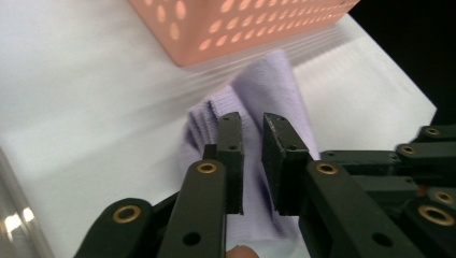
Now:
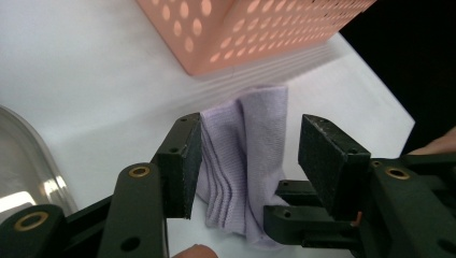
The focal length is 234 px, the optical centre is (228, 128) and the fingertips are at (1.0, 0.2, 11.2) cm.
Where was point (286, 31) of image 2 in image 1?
[287, 12]
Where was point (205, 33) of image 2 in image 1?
[191, 17]
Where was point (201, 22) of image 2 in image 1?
[185, 5]
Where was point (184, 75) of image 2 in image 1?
[173, 67]
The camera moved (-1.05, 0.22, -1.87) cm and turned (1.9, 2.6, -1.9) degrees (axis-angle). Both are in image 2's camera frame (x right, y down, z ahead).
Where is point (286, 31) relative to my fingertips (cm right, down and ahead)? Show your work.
Match in image 1: (287, 12)
Lens distortion: small
With the camera's turn undone = (287, 12) rotated by (-1.9, -2.6, 1.9) degrees = (279, 24)
Parallax in x = 279 - 286 = -7 px, too small to triangulate
Depth: about 20.5 cm
Right of the camera: about 5.2 cm
Down from the camera: about -8.6 cm
From the fingertips = (right, down, depth) - fingertips = (5.2, -8.6, 20.5) - (1.0, 0.2, 11.2) = (4.2, -8.8, 9.3) cm
Between the fingers? no
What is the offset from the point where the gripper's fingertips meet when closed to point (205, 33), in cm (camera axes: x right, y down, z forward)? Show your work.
Match in image 1: (191, 17)
Lens distortion: small
With the camera's turn undone = (191, 17) rotated by (-1.9, -2.6, 1.9) degrees = (184, 24)
Parallax in x = 184 - 205 = -21 px
Pixels from centre = 184 - 228 = -44 px
Depth = (focal length * move right - pixels from centre * move ahead) / parallax = (234 * (-1.05) - (-44) * (-1.87)) / (-21) = (-245.7 - 82.28) / (-21) = -327.98 / (-21) = 15.6 cm
Right of the camera = (x - centre x) * depth / focal length = (205 - 228) * 15.6 / 234 = -1.5 cm
Down from the camera = (y - centre y) * depth / focal length = (33 - 128) * 15.6 / 234 = -6.3 cm
From the fingertips = (right, down, depth) - fingertips = (-1.5, -6.3, 15.6) - (1.0, 0.2, 11.2) = (-2.5, -6.5, 4.4) cm
Between the fingers? no
